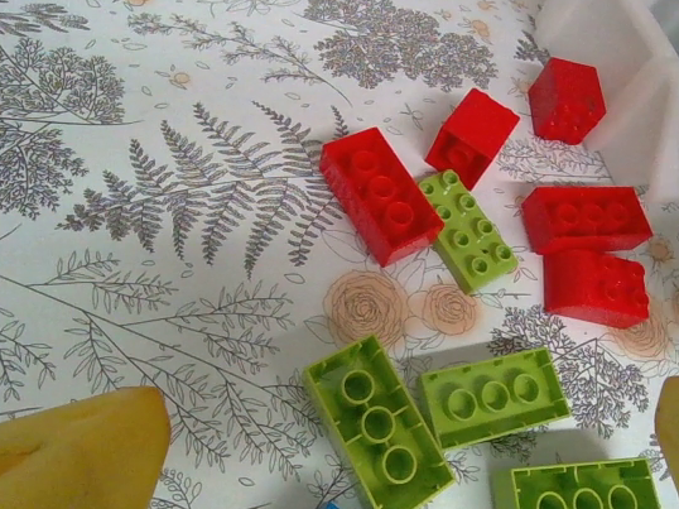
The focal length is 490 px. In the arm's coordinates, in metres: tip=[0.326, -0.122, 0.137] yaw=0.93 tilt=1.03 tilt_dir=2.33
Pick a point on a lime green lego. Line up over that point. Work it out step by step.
Lime green lego: at (379, 431)
Spot straight below the gripper: (328, 469)
Error right in the picture ≈ 0.017 m
Error up in the picture ≈ 0.013 m
Picture right, in the arm's axes = (cos(yaw), sin(yaw)) = (cos(0.93), sin(0.93)) = (0.598, 0.802)
Picture up, in the arm's axes = (-sin(yaw), cos(yaw)) = (-0.802, 0.598)
Move = error right × picture right + error up × picture up = 0.017 × (0.598, 0.802) + 0.013 × (-0.802, 0.598) = (0.000, 0.021) m
Target = tip + move = (0.326, -0.122) + (0.000, 0.021) = (0.326, -0.101) m
Length of the move = √(0.000² + 0.021²) = 0.021 m
Lined up before the move (within 0.02 m)? 0.021 ≥ 0.02, so no
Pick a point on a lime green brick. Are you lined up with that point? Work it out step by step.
Lime green brick: at (505, 395)
Spot straight below the gripper: (328, 469)
Error right in the picture ≈ 0.073 m
Error up in the picture ≈ 0.029 m
Picture right, in the arm's axes = (cos(yaw), sin(yaw)) = (cos(0.93), sin(0.93)) = (0.598, 0.802)
Picture up, in the arm's axes = (-sin(yaw), cos(yaw)) = (-0.802, 0.598)
Move = error right × picture right + error up × picture up = 0.073 × (0.598, 0.802) + 0.029 × (-0.802, 0.598) = (0.020, 0.076) m
Target = tip + move = (0.326, -0.122) + (0.020, 0.076) = (0.346, -0.046) m
Length of the move = √(0.020² + 0.076²) = 0.079 m
Lined up (within 0.02 m)? 0.079 ≥ 0.02, so no
